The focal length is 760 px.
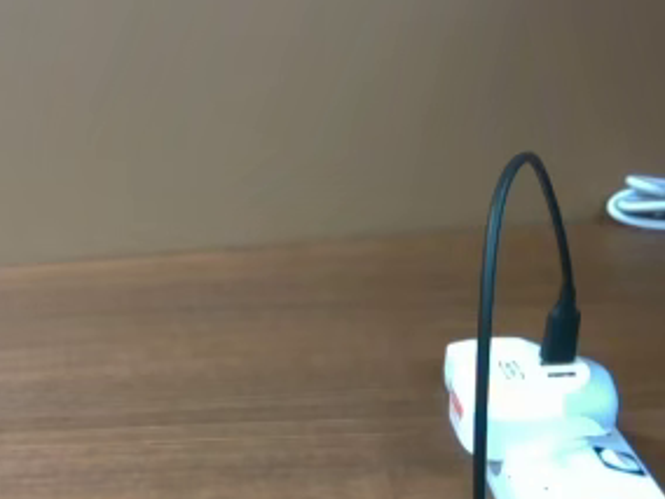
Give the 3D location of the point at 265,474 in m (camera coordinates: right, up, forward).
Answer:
(-0.034, -0.113, 0.377)

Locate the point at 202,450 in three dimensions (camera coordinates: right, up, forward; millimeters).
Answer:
(-69, -106, 393)

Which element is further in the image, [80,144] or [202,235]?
[202,235]

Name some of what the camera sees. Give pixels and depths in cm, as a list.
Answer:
- socket (535,399): 34.5 cm

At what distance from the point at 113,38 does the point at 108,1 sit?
1.05 inches

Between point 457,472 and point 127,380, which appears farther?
point 127,380

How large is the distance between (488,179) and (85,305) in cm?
33.7

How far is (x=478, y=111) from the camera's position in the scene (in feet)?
2.03

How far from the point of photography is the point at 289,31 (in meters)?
0.57

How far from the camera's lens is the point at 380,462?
15.28 inches

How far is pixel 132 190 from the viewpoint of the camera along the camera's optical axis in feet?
1.96

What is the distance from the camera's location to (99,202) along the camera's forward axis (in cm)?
59.8

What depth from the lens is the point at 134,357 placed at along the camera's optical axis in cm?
47.6

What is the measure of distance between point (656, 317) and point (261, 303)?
0.845ft

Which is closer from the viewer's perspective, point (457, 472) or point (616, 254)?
point (457, 472)

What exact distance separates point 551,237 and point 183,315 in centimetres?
30.1

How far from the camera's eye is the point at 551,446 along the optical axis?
0.35 m

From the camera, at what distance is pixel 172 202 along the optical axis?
0.61 meters
